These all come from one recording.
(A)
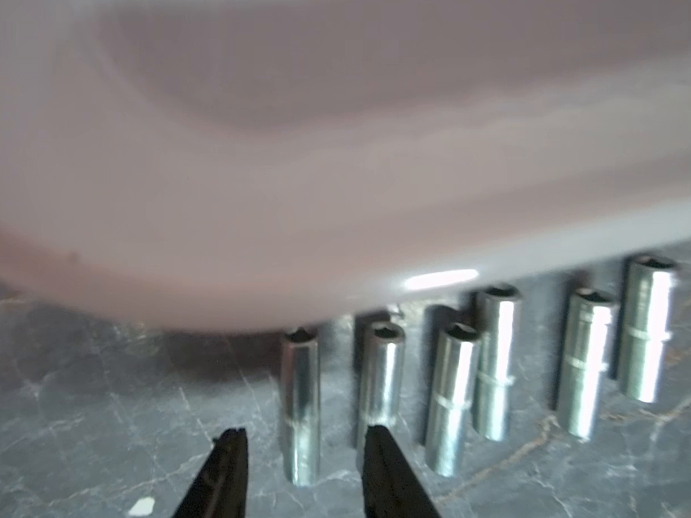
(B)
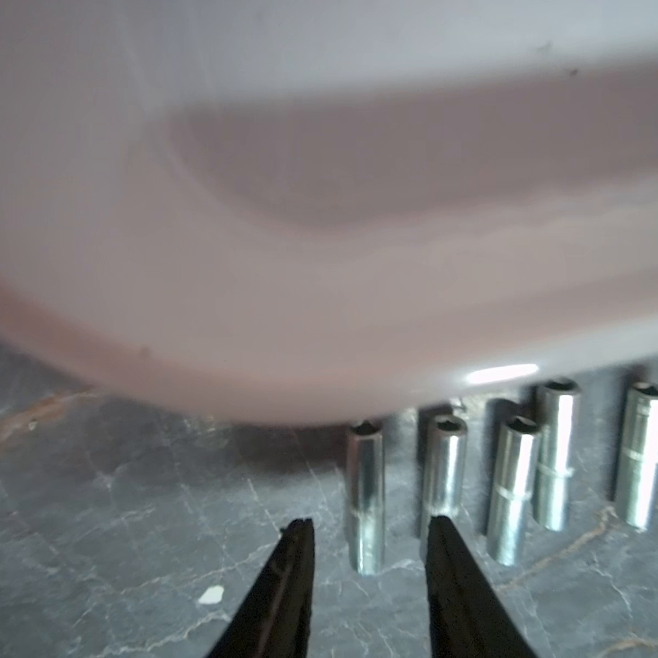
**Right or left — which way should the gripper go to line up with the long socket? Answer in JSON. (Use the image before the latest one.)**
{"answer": "right"}

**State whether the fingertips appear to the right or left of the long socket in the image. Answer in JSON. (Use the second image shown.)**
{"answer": "left"}

